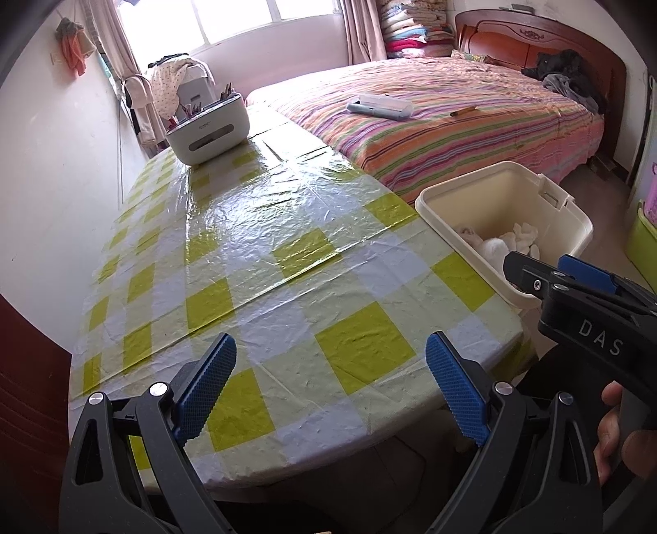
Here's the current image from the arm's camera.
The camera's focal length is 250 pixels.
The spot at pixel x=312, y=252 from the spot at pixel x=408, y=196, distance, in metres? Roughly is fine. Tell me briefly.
About 0.30 metres, straight-line.

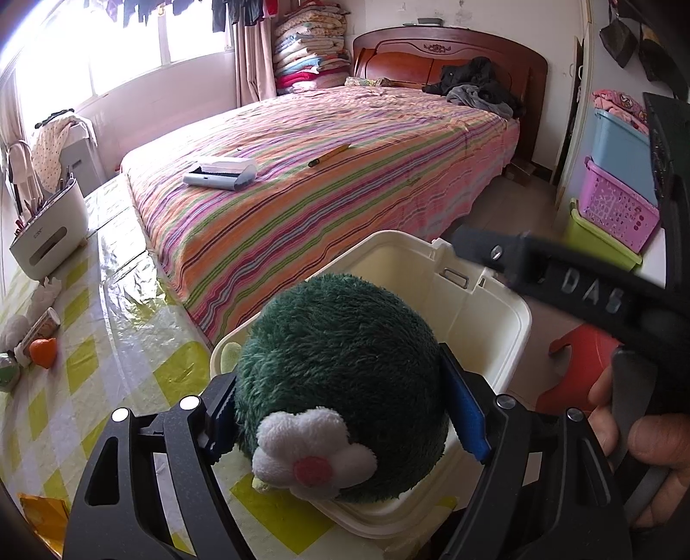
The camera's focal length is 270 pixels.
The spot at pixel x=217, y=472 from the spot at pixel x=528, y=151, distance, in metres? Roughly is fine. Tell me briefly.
About 2.21 metres, straight-line.

